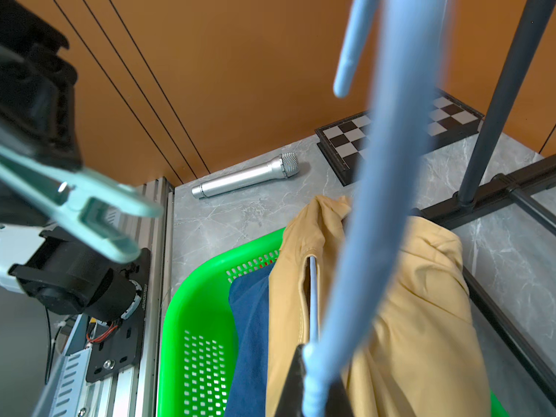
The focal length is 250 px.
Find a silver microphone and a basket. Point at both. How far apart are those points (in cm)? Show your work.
Silver microphone: at (247, 174), depth ≈ 52.1 cm
Basket: at (197, 344), depth ≈ 28.4 cm
Gap across the image ≈ 22.0 cm
Depth gap = 52.1 − 28.4 = 23.7 cm
Total distance = √(gap across the image² + depth gap²) = √(22.0² + 23.7²) = 32.3 cm
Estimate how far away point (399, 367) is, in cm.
20.5
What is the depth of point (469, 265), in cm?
35.6
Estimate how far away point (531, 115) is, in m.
0.469
